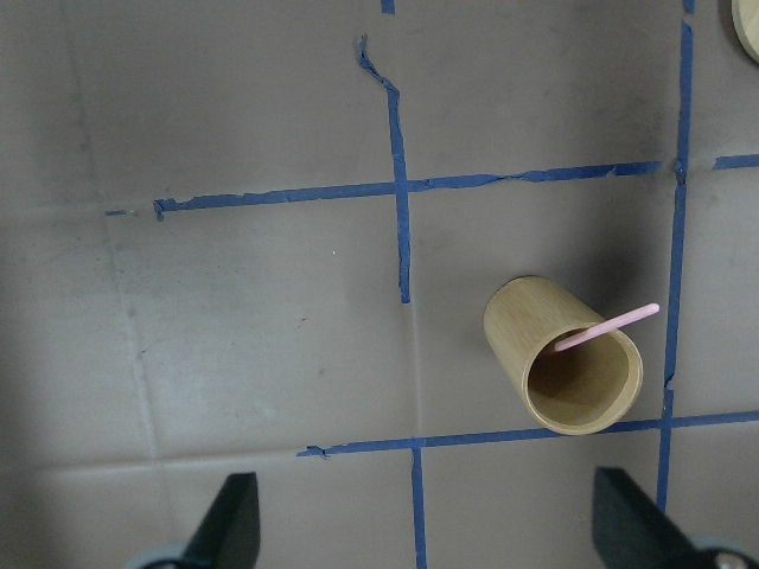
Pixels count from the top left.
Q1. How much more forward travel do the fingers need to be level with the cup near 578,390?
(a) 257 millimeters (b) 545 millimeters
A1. (a)

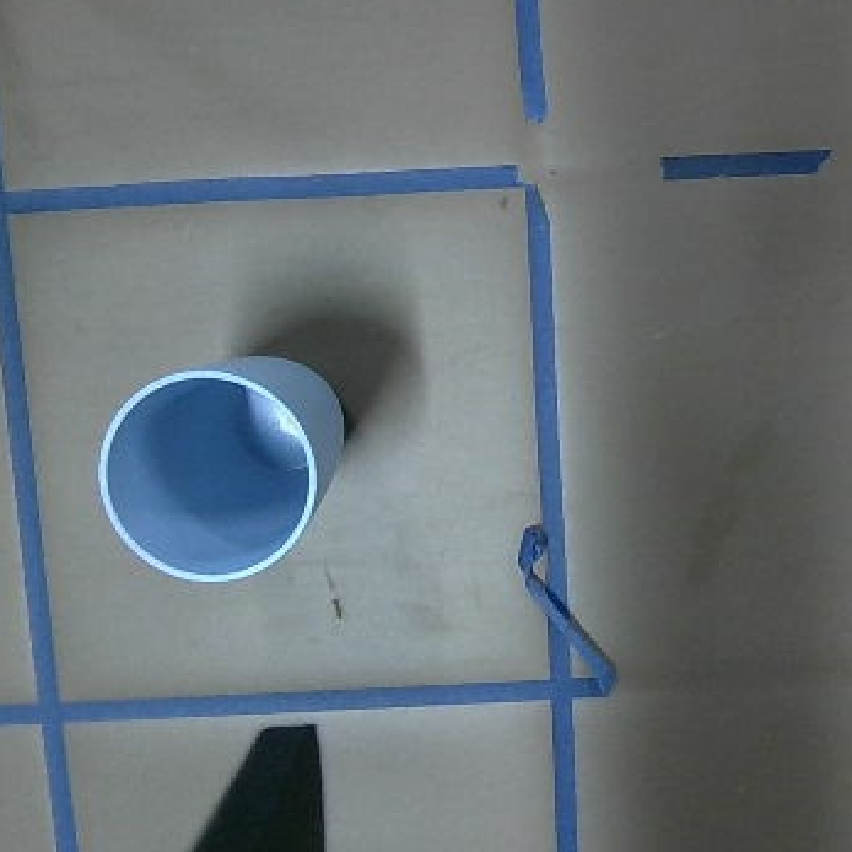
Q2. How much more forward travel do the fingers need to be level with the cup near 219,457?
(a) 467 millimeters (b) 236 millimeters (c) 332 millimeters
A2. (c)

